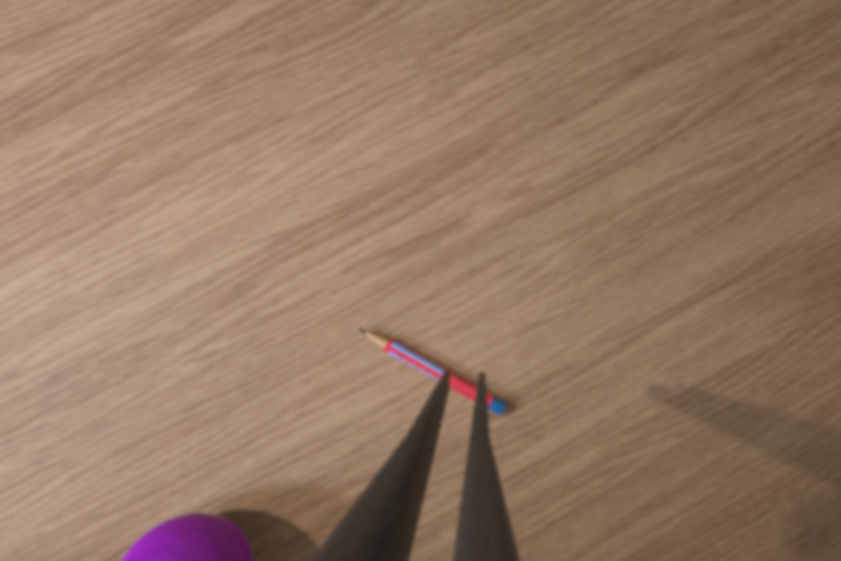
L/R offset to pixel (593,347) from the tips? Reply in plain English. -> Taken left-right from the claw, pixel (593,347) is located 67 millimeters to the right.
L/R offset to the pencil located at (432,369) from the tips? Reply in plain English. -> Taken left-right from the claw, the pencil located at (432,369) is located 23 millimeters to the left.
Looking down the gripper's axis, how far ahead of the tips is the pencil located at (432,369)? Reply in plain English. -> The forward offset of the pencil located at (432,369) from the gripper's fingertips along the gripper's axis is 87 millimeters.
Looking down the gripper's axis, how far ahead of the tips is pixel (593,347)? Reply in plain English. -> Counting only the direction the gripper points, pixel (593,347) is ahead of the jaw tips by 107 millimeters.
